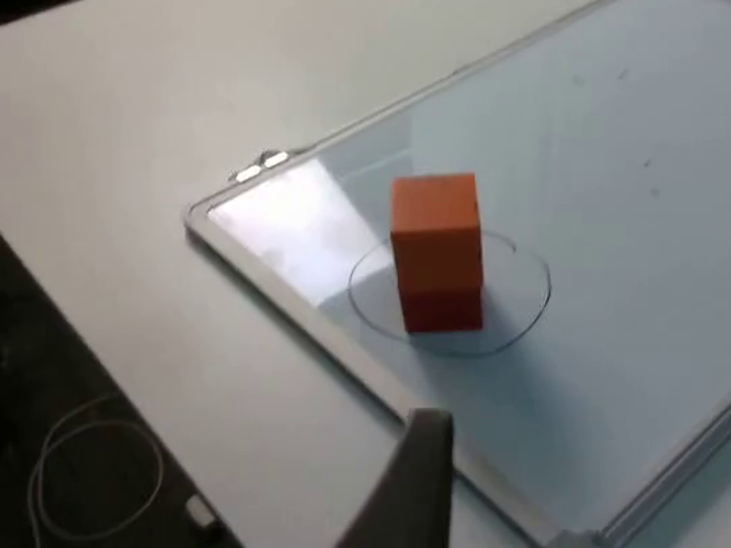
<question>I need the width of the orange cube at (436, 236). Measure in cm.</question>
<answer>4.9 centimeters</answer>
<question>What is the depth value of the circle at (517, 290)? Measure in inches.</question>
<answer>21.4 inches</answer>
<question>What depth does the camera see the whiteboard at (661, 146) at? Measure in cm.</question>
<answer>65.5 centimeters</answer>
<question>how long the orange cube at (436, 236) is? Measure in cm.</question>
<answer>9.7 centimeters</answer>
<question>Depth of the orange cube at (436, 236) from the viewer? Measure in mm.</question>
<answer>451 millimeters</answer>
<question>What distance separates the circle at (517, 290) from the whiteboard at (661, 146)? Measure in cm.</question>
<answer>20.0 centimeters</answer>
